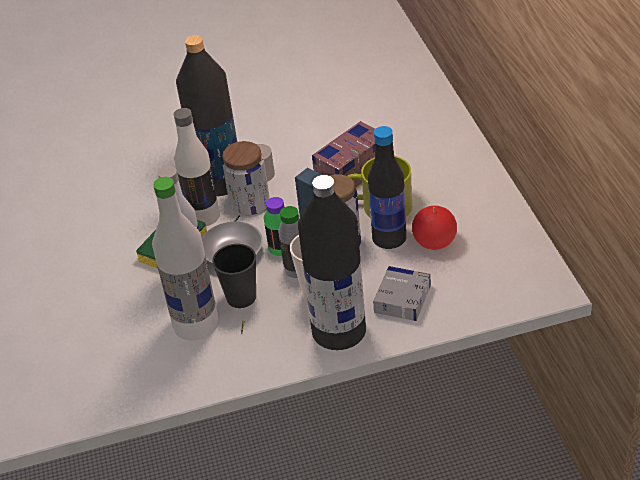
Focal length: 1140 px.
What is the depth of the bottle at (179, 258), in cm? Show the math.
Physical size: about 7.3 cm
Endpoints: (157, 264), (204, 252)
Size in pixels = sqrt((204 - 157)^2 + (264 - 252)^2) = 49 px
Distance from the camera = focal length * physical size / size in pixels = 1140 * 7.3 / 49 = 169.8 cm
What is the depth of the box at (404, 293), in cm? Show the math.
Physical size: about 7.6 cm
Endpoints: (379, 288), (425, 298)
Size in pixels = sqrt((425 - 379)^2 + (298 - 288)^2) = 47 px
Distance from the camera = focal length * physical size / size in pixels = 1140 * 7.6 / 47 = 184.3 cm
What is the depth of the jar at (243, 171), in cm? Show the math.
Physical size: about 13.1 cm
Endpoints: (239, 142), (251, 214)
Size in pixels = sqrt((251 - 239)^2 + (214 - 142)^2) = 73 px
Distance from the camera = focal length * physical size / size in pixels = 1140 * 13.1 / 73 = 204.6 cm
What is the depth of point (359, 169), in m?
2.071
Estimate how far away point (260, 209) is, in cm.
204.9
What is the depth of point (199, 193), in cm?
199.2
